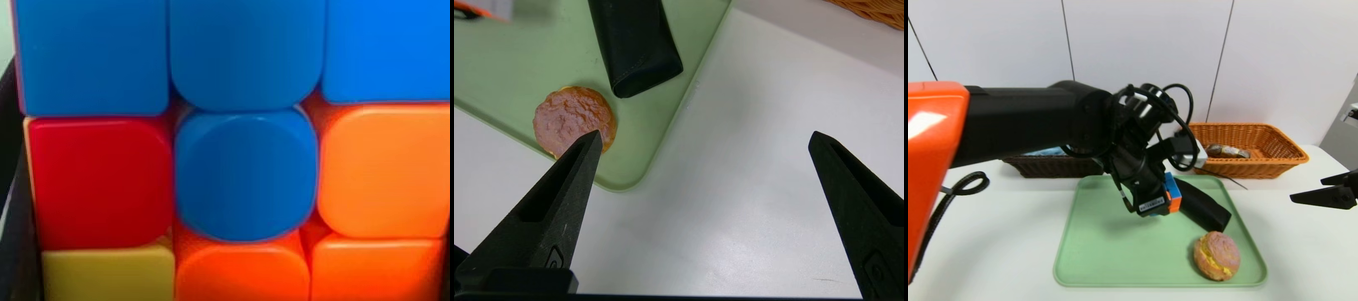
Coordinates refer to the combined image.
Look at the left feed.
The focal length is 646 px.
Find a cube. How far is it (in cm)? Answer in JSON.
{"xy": [243, 136], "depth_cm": 8.7}
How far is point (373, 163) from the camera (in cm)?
9.0
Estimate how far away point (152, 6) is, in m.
0.082
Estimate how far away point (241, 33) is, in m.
0.083
